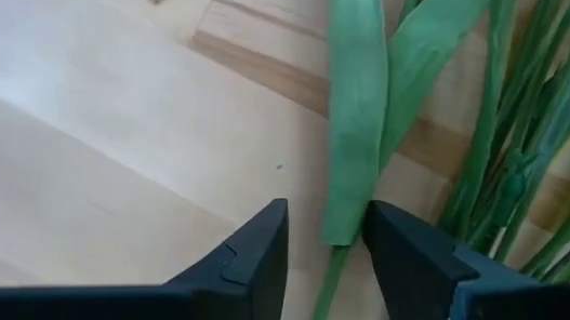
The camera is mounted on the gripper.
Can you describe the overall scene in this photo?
Several long green leaves and stems lie on a light wooden surface, mostly towards the right side. Two black gripper fingers reach in from the bottom, on either side of one of the strands.
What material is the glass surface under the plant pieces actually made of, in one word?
Wood
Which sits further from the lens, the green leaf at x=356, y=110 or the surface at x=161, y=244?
The surface at x=161, y=244.
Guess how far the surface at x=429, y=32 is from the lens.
8.8 centimeters.
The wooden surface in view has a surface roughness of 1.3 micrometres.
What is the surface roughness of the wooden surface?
The wooden surface has a roughness of 1.3 micrometres.
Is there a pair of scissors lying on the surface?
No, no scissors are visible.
